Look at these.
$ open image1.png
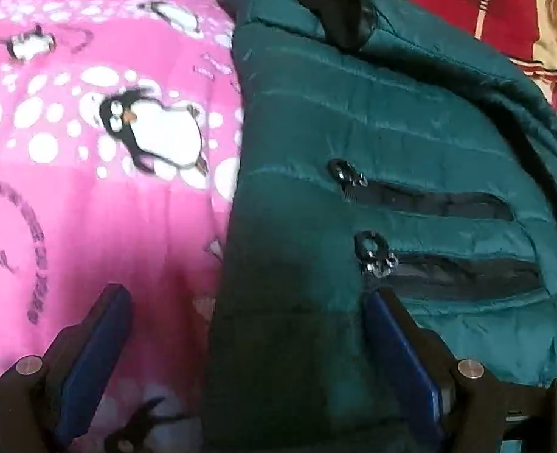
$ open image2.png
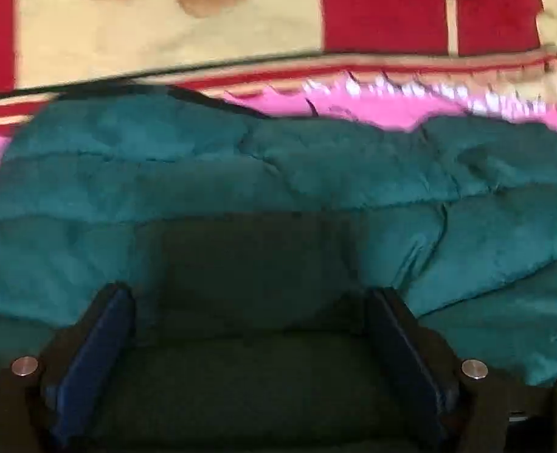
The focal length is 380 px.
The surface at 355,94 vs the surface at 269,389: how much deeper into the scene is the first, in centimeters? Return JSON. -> {"answer_cm": 23.8}
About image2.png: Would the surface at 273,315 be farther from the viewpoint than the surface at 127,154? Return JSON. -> {"answer": false}
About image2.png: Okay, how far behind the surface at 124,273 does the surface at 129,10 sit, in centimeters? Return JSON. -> {"answer_cm": 13.3}
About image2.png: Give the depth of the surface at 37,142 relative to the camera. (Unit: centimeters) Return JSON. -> {"answer_cm": 15.7}
